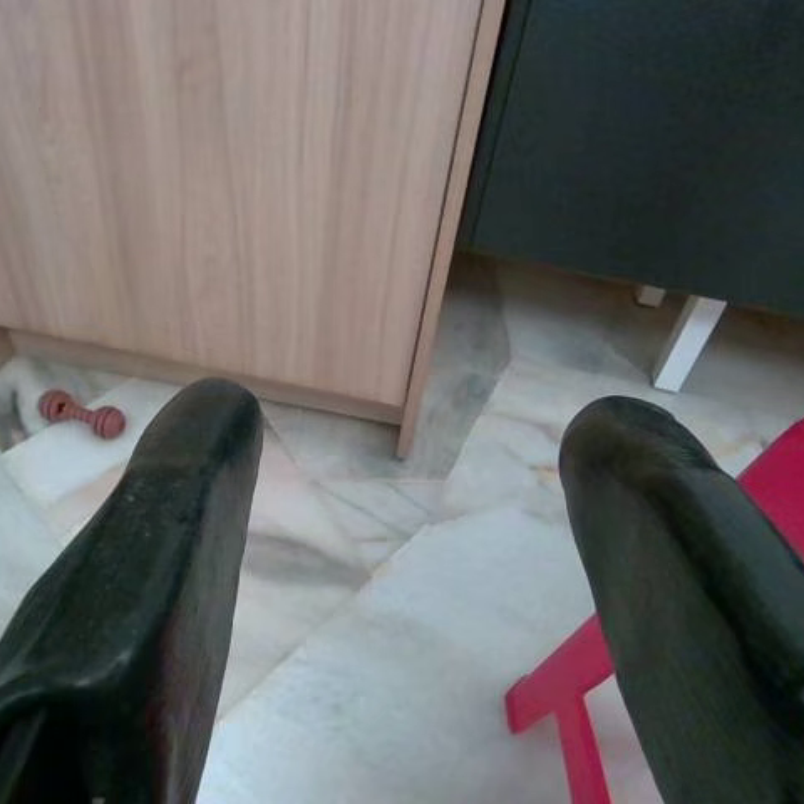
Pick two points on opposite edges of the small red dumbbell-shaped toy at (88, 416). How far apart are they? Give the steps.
Actual span ≈ 11.3 cm
Edge pixels: (39, 401), (125, 428)
Span in the image = √((125 − 39)² + (428 − 401)²) = 90 px
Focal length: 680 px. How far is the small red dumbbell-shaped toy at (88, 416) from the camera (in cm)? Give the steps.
Depth = focal length × actual span / span in the image = 680 × 11.3 / 90 = 85.4 cm
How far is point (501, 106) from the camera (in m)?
0.711
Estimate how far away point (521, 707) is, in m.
0.609
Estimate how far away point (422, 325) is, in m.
0.720
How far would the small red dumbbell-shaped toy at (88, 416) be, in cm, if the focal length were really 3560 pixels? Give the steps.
Depth = focal length × actual span / span in the image = 3560 × 11.3 / 90 = 447.0 cm
